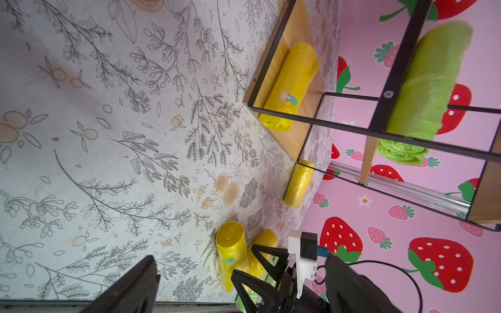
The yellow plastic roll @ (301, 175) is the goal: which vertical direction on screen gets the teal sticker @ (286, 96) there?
Down.
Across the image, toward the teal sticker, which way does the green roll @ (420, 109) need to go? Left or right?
Left.
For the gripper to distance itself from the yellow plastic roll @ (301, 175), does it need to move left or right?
Left.
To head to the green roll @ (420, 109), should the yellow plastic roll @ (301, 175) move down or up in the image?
Up.
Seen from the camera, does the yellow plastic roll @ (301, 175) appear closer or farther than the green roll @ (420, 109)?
Farther.
